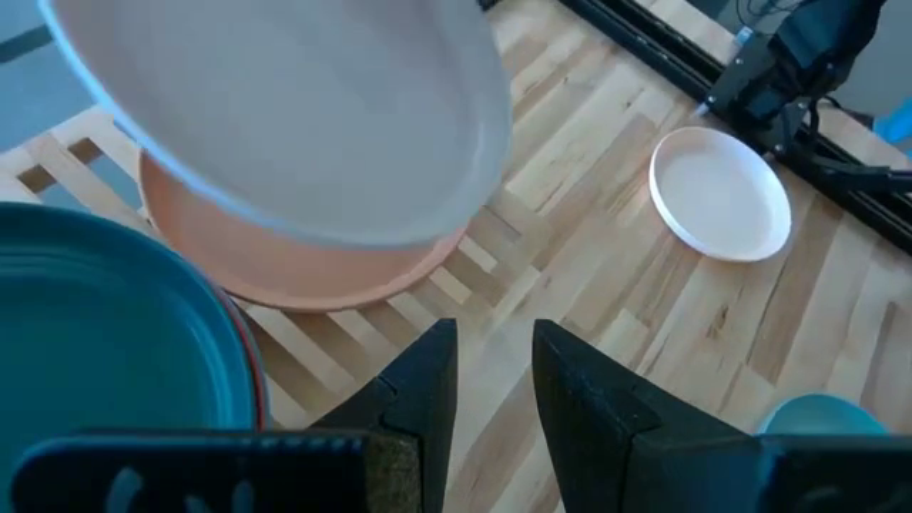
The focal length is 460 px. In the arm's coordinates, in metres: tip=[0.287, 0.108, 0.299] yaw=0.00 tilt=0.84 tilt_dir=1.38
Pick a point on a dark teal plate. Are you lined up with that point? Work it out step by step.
Dark teal plate: pixel (99, 355)
Where the gripper would land if it went straight down: (398, 451)
Gap right in the picture: about -0.139 m
Gap up in the picture: about 0.018 m
Picture right, in the arm's axes = (cos(yaw), sin(yaw)) = (cos(0.00), sin(0.00)) = (1.000, 0.000)
Picture up, in the arm's axes = (-sin(yaw), cos(yaw)) = (0.000, 1.000)
Move = gap right * picture right + gap up * picture up = -0.139 * (1.000, 0.000) + 0.018 * (0.000, 1.000) = (-0.139, 0.018) m
Target = tip + move = (0.287, 0.108) + (-0.139, 0.018) = (0.148, 0.126) m
Length of the move = sqrt((-0.139)^2 + 0.018^2) = 0.140 m
Lined up (within 0.02 m)? 0.140 >= 0.02, so no
